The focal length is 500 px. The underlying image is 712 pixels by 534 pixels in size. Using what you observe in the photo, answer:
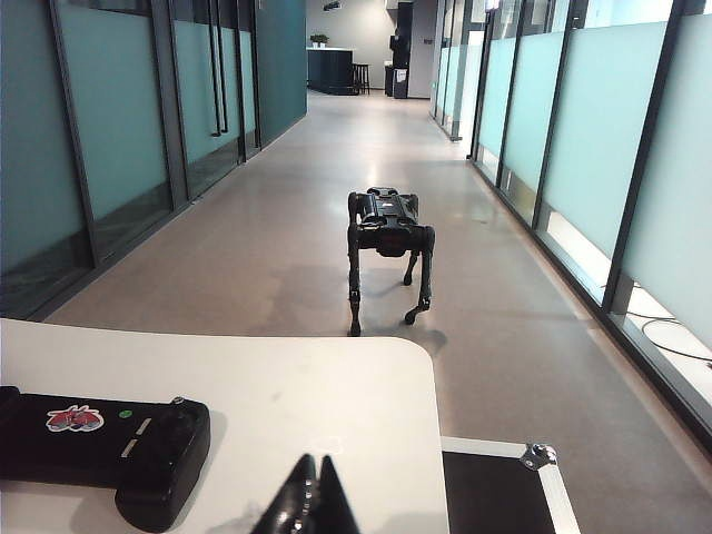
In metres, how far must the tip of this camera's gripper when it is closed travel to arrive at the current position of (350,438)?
0.368

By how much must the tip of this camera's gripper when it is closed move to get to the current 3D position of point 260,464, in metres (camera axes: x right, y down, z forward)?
(-0.074, 0.126, 0.321)

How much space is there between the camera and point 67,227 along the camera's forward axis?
6.983 feet

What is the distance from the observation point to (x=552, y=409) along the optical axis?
5.154 feet

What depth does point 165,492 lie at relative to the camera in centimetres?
34.8

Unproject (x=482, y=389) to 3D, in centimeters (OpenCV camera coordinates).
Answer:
(39.0, 40.6, 165.2)

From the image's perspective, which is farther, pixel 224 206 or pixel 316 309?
pixel 224 206

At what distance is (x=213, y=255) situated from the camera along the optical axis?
263.5 centimetres

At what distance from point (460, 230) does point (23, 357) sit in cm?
277.6

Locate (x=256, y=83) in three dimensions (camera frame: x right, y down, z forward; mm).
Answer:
(-985, -1686, 4717)

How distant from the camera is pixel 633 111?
195.7 cm

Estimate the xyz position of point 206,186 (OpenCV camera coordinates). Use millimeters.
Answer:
(-1145, -580, 3718)

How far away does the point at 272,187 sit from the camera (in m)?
3.898

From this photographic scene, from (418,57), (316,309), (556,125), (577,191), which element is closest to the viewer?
(316,309)

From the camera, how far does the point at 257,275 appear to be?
7.980 ft

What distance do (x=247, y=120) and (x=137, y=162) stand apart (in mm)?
2031

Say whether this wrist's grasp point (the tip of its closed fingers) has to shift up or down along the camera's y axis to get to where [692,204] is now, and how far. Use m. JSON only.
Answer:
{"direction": "up", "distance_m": 0.227}

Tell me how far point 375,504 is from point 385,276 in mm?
2095

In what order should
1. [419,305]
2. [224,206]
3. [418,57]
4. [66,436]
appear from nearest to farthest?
[66,436]
[419,305]
[224,206]
[418,57]

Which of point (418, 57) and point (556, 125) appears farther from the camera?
point (418, 57)

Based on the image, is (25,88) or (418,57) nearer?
(25,88)

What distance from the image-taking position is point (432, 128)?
6513 mm

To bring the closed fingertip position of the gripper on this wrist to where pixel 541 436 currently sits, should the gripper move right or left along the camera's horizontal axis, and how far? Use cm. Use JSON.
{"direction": "right", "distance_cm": 52.1}

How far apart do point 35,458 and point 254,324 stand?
1.637 meters

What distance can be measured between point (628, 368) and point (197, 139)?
9.684ft

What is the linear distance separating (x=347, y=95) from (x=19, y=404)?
729.3 centimetres

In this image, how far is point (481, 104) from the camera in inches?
181.36
